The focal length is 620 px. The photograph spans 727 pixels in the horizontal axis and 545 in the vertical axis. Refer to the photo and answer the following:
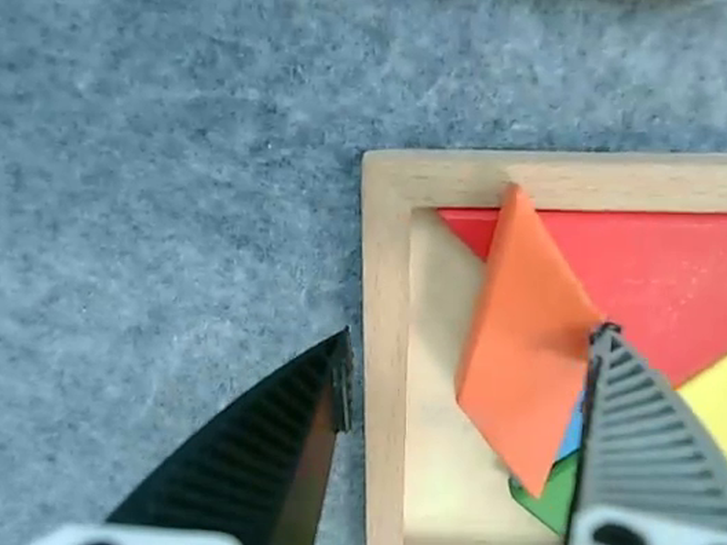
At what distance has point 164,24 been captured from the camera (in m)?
0.121

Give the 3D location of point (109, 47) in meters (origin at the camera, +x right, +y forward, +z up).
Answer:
(-0.050, 0.123, 0.044)

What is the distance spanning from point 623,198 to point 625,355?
3.2cm

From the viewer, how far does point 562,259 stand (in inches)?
4.91

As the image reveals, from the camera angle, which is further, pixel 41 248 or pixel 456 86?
pixel 41 248

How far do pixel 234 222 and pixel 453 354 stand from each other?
5.9 centimetres

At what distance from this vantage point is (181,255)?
0.142 meters

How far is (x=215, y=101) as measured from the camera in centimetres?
12.7

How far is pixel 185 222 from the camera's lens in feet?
0.455

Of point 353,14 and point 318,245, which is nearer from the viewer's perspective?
point 353,14

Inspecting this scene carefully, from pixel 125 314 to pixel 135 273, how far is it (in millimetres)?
12

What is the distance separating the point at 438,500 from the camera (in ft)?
0.544

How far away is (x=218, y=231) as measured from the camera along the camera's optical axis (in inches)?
5.48

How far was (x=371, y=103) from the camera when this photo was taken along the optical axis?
12.5cm

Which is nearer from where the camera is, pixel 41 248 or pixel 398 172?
pixel 398 172

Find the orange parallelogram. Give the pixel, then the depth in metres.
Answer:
(522, 343), 0.132 metres

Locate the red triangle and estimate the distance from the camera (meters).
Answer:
(687, 274), 0.127 meters

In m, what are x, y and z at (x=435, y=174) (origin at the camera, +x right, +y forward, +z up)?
(0.014, 0.121, 0.019)

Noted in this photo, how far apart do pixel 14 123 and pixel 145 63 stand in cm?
3.2
